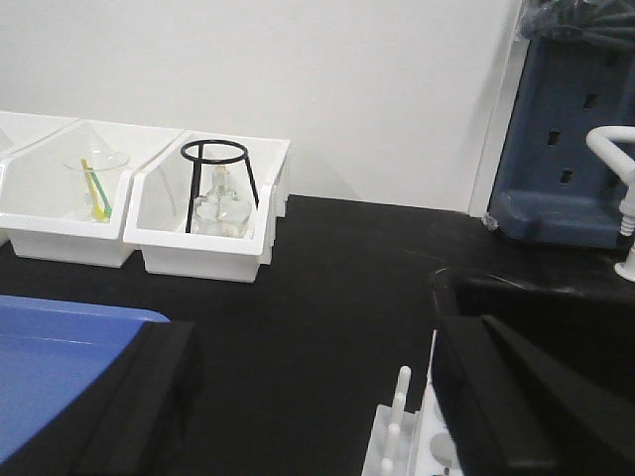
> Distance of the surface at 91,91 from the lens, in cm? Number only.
76
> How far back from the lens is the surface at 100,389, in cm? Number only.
9
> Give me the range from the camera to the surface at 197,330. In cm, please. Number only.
49
